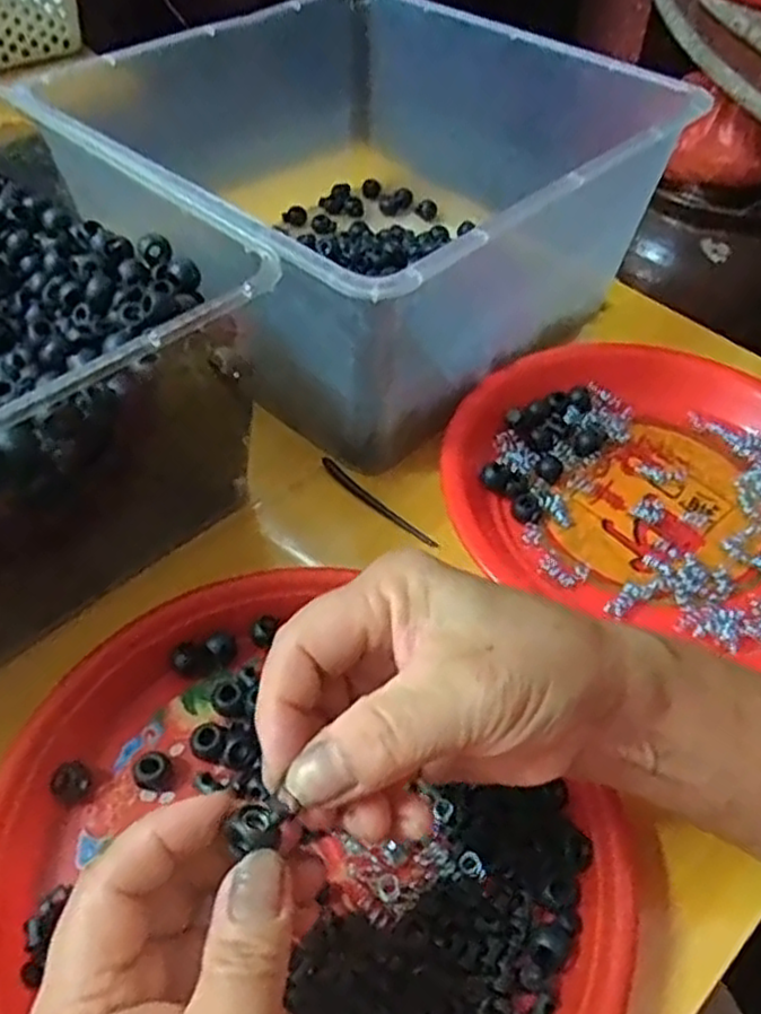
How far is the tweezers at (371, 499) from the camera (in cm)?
42.6
